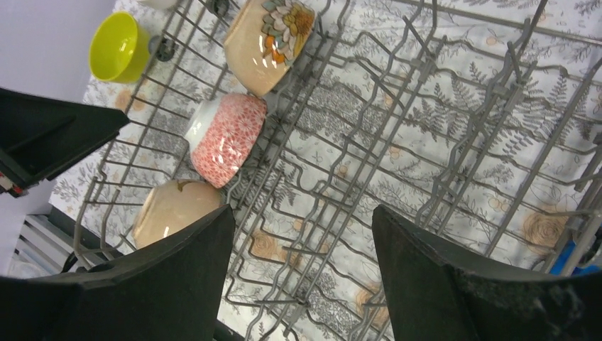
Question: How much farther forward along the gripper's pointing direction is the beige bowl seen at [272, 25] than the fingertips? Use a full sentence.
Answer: Measured along the approach axis, the fingertips are short of the beige bowl seen at [272, 25] by 8.4 in.

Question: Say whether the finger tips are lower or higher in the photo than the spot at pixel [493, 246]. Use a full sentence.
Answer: The finger tips are higher in the photo.

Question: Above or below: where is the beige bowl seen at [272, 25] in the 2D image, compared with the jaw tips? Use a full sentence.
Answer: The beige bowl seen at [272, 25] appears above the jaw tips in the 2D image.

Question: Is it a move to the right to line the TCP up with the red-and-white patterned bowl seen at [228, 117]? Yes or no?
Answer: No

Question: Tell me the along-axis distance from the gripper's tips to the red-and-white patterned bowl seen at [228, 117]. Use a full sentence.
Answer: The along-axis distance from the fingertips to the red-and-white patterned bowl seen at [228, 117] works out to 6.3 in.

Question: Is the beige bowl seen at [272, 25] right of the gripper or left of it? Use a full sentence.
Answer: From the hand's current position, the beige bowl seen at [272, 25] is to the left.

